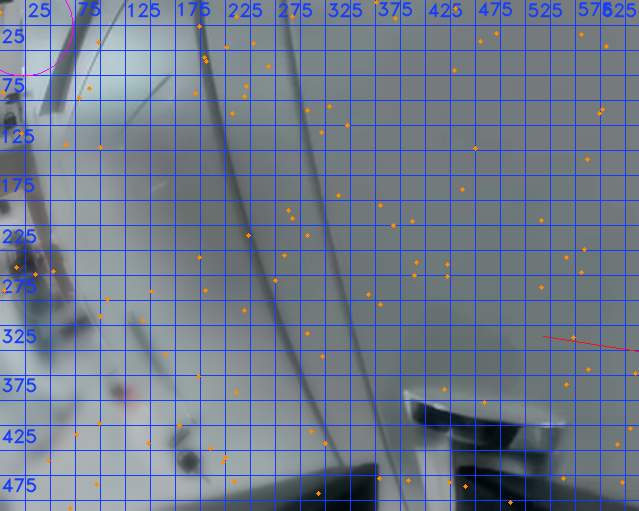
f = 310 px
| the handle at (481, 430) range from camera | 7.8 cm |
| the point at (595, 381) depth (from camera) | 4.2 cm |
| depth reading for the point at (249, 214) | 9.9 cm |
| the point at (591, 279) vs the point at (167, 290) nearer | the point at (591, 279) |
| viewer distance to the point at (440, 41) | 4.6 cm |
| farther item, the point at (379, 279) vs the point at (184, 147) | the point at (184, 147) |
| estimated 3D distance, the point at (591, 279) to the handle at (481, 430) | 6.6 cm |
